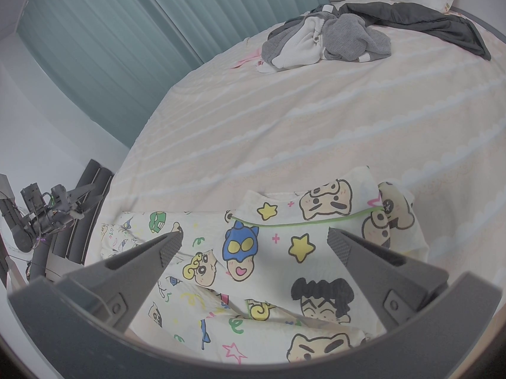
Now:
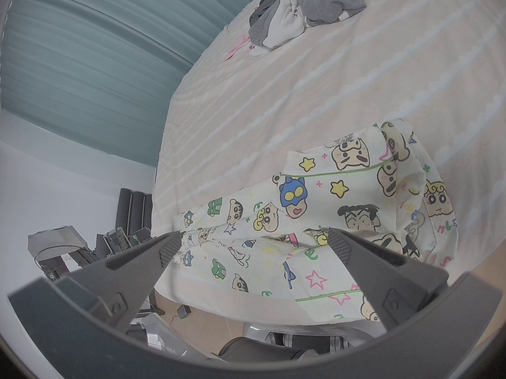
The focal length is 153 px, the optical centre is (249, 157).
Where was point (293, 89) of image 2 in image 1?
[284, 116]
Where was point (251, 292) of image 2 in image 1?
[165, 329]
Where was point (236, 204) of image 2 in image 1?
[178, 229]
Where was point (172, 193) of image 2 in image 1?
[129, 184]
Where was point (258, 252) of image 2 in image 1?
[179, 295]
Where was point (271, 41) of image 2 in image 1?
[281, 61]
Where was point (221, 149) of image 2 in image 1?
[188, 157]
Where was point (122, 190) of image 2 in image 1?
[92, 161]
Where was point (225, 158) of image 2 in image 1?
[188, 168]
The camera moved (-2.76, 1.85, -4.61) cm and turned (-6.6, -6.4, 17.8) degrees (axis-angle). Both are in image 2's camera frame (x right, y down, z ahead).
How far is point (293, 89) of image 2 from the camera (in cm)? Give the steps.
In image 1: (284, 116)
Lens distortion: small
Corrected for the turn = (284, 116) rotated by (6.6, 6.4, -17.8) degrees = (286, 83)
Disparity in x = 286 - 293 = -7 px, too small to triangulate
Depth by eye ≈ 27.8 cm
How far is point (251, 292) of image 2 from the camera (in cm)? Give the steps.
In image 1: (165, 329)
Lens distortion: too large to triangulate
Depth by eye ≈ 20.6 cm
